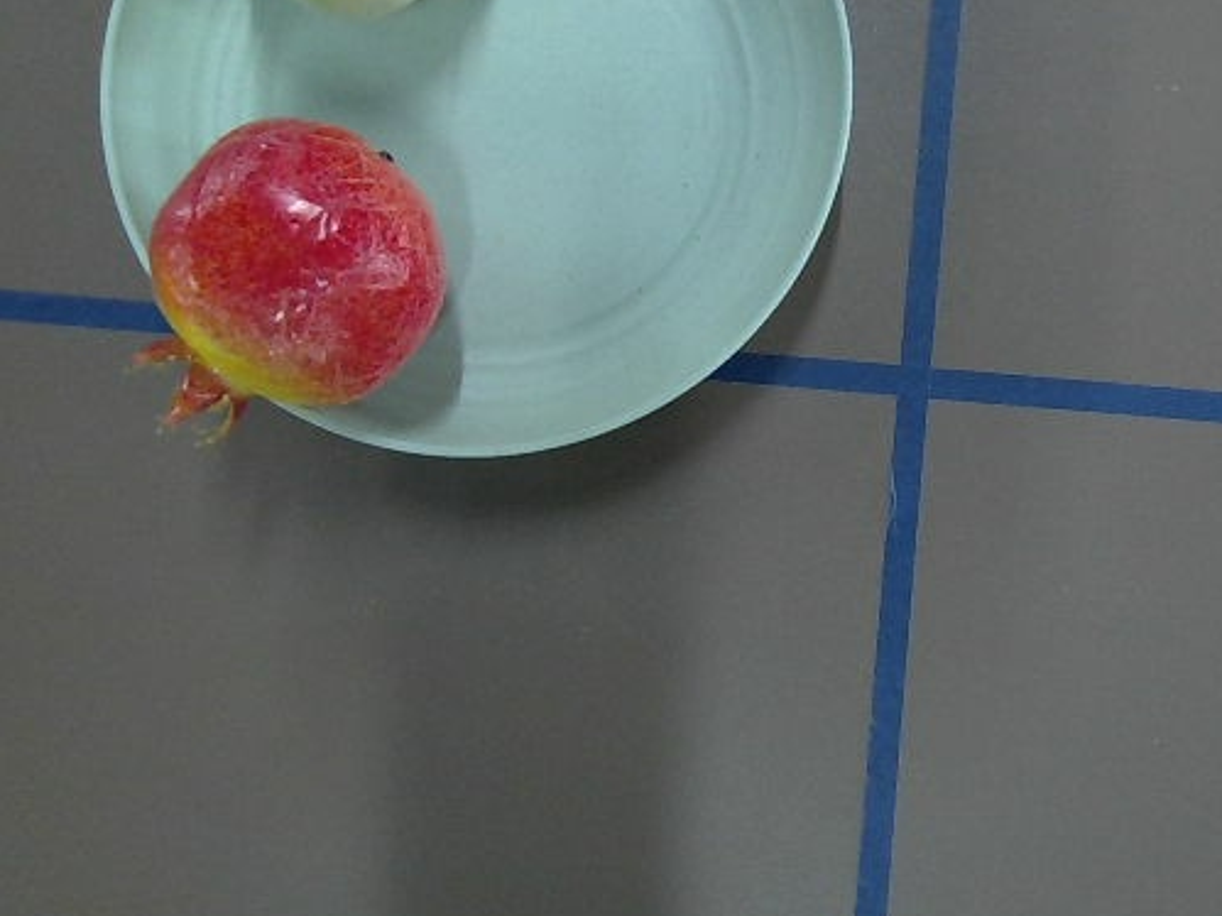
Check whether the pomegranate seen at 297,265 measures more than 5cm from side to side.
yes

